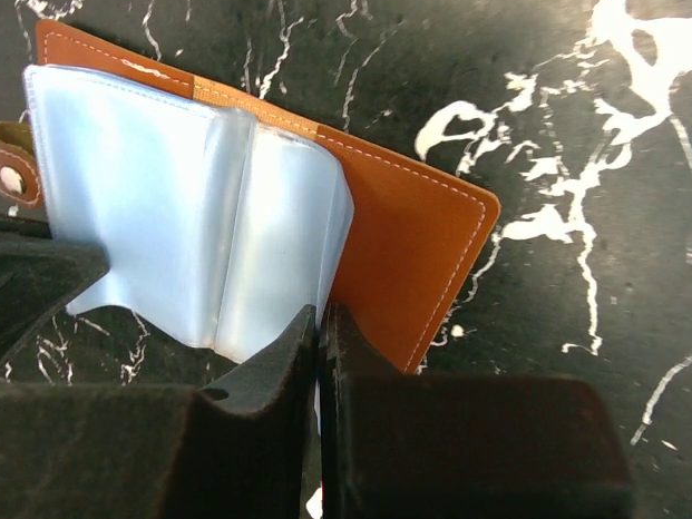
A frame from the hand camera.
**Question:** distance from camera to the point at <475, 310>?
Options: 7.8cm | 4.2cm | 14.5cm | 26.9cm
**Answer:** 14.5cm

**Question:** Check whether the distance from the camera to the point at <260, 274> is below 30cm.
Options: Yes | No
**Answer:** Yes

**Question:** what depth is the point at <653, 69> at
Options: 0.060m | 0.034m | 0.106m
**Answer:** 0.106m

